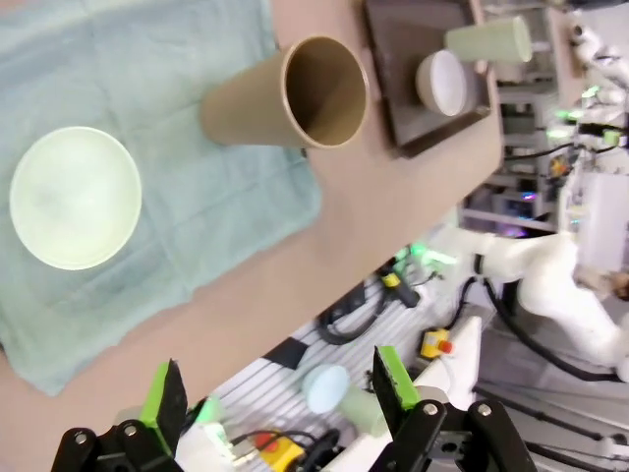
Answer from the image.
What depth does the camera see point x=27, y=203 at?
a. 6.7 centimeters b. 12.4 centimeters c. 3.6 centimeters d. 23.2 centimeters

d

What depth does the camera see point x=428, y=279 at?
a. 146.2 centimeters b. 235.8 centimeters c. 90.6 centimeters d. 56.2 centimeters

c

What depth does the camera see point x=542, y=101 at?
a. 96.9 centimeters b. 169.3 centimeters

b

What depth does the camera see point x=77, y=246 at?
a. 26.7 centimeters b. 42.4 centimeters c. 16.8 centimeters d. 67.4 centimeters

a

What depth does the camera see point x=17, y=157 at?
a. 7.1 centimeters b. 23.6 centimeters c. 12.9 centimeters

b

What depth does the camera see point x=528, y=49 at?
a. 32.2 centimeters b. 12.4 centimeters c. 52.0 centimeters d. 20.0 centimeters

c

